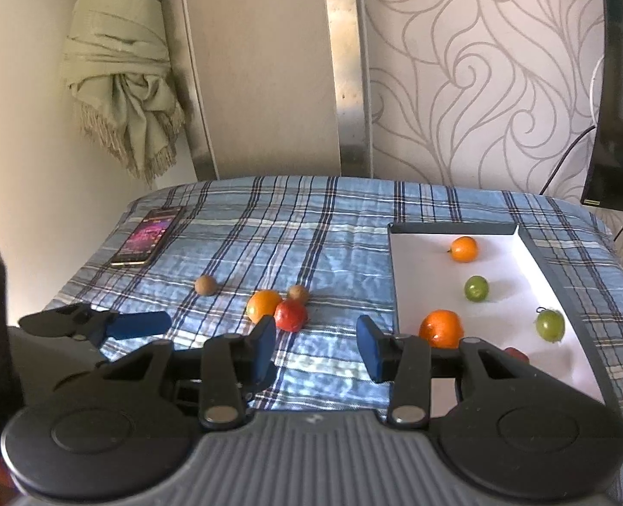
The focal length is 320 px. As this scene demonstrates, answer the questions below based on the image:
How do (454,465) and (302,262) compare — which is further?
(302,262)

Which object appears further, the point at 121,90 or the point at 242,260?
the point at 121,90

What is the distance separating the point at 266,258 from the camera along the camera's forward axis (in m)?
0.40

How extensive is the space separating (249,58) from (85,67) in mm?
325

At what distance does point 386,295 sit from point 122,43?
0.60 meters

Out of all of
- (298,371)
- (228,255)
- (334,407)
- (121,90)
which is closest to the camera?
(334,407)

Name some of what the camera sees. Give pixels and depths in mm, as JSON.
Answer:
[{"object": "tied curtain", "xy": [121, 79], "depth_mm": 483}, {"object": "dark-walled white tray", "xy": [453, 228], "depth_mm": 355}]

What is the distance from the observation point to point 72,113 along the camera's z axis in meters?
0.46

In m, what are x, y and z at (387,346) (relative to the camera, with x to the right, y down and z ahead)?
(0.023, 0.029, 0.094)

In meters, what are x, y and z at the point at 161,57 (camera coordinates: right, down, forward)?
(-0.299, -0.383, 0.496)

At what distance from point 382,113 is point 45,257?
723 millimetres

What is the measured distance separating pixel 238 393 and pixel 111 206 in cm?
69.1

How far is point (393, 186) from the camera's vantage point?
0.49 m

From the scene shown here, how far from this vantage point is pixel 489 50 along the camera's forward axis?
42.9 centimetres

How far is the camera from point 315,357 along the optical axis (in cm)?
27.5

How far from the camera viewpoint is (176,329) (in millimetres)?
316

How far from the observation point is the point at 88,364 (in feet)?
0.41

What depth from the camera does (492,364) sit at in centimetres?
7.3
